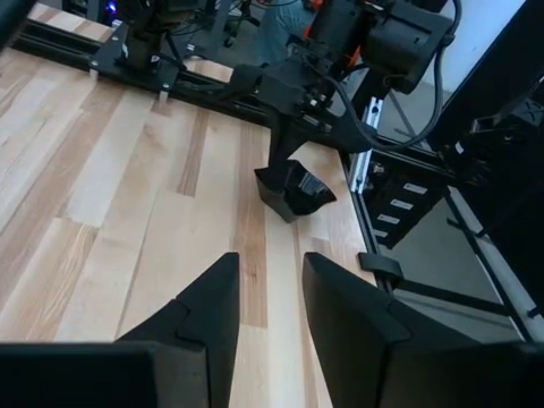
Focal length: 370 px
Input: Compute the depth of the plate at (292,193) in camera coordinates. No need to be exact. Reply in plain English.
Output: The depth at the plate at (292,193) is 0.5 meters.
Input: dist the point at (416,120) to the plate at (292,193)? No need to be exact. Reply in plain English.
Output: Measured point to point, the point at (416,120) and the plate at (292,193) are 3.2 meters apart.
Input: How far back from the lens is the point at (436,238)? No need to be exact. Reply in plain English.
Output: Looking through the camera, the point at (436,238) is about 2.2 meters away.
